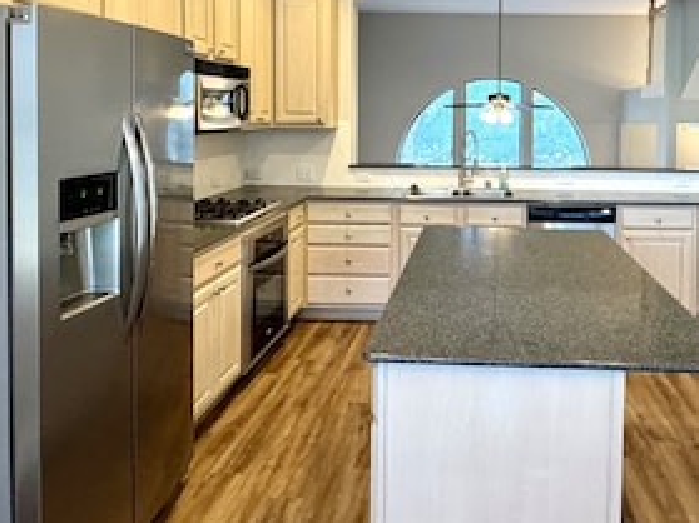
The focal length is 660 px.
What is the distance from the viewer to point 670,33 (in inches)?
233

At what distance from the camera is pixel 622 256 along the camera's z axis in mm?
2541

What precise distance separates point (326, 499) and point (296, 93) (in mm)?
2760

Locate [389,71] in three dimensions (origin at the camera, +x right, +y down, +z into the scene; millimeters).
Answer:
(601, -2760, 9144)

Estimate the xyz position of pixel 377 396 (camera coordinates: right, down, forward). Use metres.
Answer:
(0.08, 0.31, 1.70)

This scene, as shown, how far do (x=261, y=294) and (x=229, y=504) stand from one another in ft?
4.49

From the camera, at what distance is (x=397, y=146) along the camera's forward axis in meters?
9.36

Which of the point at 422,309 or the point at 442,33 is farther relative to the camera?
the point at 442,33

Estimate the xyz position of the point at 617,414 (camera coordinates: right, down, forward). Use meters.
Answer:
(0.66, 0.36, 1.61)

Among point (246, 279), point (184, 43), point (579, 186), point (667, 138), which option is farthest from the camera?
point (667, 138)

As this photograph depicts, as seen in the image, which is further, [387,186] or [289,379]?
[387,186]

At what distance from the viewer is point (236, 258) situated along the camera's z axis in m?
3.54

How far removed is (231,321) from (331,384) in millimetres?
673

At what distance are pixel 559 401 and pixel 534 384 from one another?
0.07 meters

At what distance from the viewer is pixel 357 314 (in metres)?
4.87

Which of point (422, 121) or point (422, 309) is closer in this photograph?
point (422, 309)

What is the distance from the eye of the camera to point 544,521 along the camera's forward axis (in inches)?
66.5

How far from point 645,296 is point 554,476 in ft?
2.12

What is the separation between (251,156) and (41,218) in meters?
3.36

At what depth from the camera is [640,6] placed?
7954 mm

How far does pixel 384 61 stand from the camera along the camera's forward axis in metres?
9.13

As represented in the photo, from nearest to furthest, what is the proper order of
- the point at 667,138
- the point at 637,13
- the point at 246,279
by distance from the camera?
the point at 246,279, the point at 667,138, the point at 637,13

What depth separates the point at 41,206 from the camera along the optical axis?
1829mm
